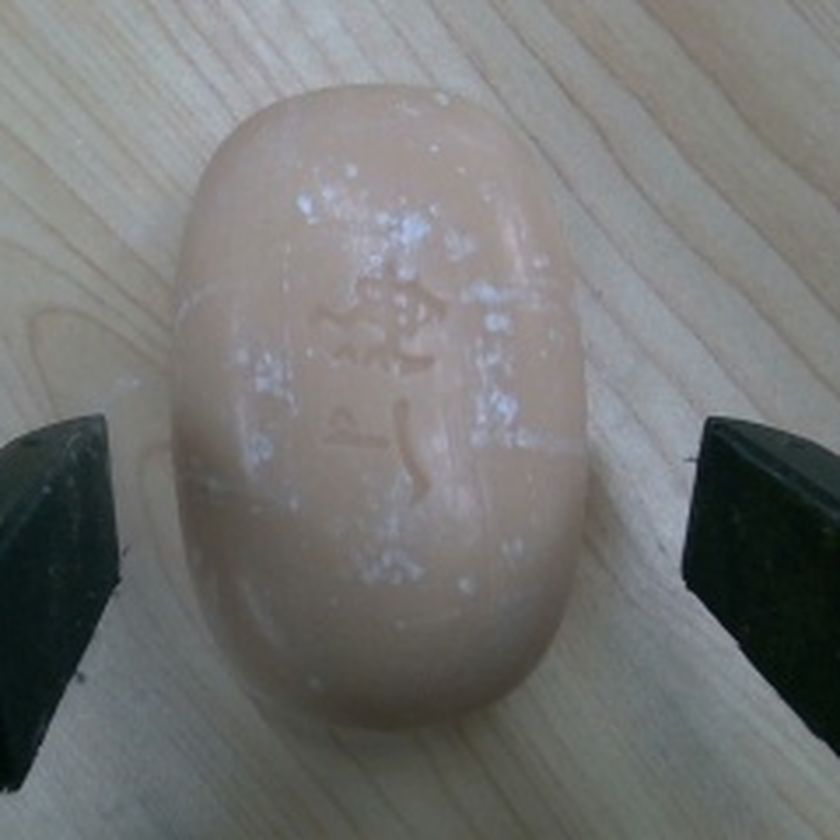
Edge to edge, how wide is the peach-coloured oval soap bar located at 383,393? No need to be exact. 5 cm
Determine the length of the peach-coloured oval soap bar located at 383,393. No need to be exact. 9 cm
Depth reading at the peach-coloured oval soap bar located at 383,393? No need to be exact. 10 cm
